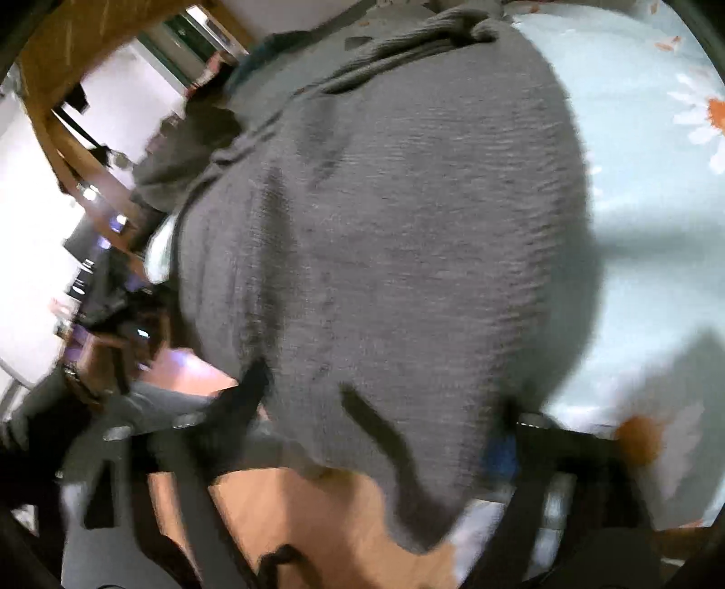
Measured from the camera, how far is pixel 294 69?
52.1 cm

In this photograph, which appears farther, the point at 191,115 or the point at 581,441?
the point at 191,115

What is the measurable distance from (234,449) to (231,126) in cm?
87.9

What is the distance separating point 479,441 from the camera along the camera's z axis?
0.07 metres

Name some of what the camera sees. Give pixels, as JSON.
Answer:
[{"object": "sweater", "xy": [384, 204]}]

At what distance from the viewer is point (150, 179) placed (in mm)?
564

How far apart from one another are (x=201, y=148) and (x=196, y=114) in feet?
0.48

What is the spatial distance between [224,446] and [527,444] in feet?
0.30

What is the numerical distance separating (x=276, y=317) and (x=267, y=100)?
0.74 meters

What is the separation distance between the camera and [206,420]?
6.9cm

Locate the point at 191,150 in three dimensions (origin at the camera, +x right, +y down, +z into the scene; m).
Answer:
(-0.478, -0.404, 0.591)

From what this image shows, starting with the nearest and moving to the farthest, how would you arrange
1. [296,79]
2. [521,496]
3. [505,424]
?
1. [521,496]
2. [505,424]
3. [296,79]

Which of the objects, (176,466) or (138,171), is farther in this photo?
(138,171)

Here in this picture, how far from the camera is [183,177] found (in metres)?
0.61

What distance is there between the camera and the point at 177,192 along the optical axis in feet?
2.02

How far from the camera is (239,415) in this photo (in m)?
0.08

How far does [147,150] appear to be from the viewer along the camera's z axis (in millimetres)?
1411

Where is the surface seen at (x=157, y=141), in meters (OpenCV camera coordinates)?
(-1.513, -1.134, 1.387)
